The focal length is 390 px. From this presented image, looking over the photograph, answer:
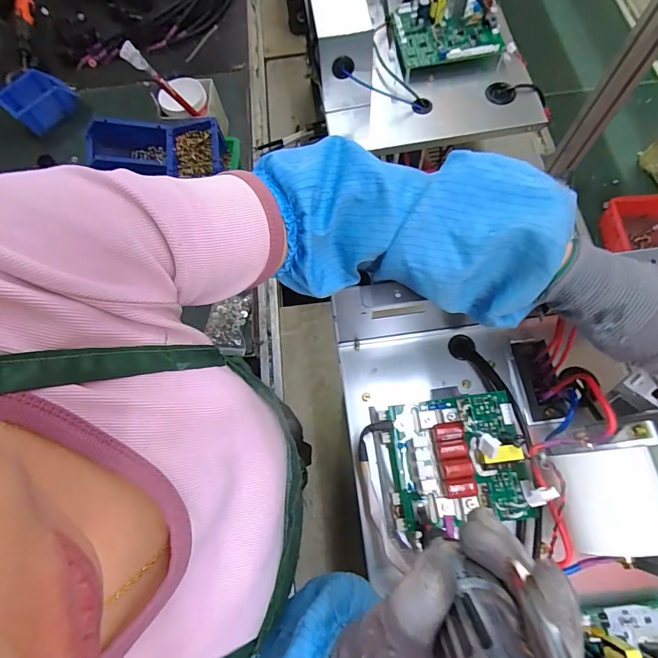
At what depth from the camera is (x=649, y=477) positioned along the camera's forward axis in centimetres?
30.7

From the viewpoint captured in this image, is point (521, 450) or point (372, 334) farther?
point (372, 334)

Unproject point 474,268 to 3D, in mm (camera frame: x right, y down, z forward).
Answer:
(96, -40, 258)

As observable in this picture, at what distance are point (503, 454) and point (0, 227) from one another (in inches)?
14.92

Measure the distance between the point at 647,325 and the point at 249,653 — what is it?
1.071 ft

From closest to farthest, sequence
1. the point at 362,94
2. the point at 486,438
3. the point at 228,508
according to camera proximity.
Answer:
the point at 228,508 → the point at 486,438 → the point at 362,94

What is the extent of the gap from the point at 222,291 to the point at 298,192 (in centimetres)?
8.4

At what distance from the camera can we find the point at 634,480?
0.309m

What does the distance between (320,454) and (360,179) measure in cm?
52.9

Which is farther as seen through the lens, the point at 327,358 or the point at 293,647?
the point at 327,358

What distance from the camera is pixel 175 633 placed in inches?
7.94

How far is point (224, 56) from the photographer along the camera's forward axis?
104.2 cm

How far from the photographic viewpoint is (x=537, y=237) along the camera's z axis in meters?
0.231

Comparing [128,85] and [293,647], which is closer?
[293,647]

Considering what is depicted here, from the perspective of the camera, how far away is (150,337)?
0.706 feet

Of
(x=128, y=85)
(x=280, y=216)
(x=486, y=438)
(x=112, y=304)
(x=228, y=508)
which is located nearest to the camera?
(x=112, y=304)

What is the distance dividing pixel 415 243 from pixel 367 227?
0.123 feet

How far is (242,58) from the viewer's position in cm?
103.2

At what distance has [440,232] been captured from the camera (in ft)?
0.857

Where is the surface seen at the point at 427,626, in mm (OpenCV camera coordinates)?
(43, 130, 170)

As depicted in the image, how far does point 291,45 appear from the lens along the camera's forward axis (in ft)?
3.432

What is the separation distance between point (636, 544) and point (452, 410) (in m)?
0.166

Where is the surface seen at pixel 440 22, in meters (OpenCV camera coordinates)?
(0.170, -0.469, 0.596)
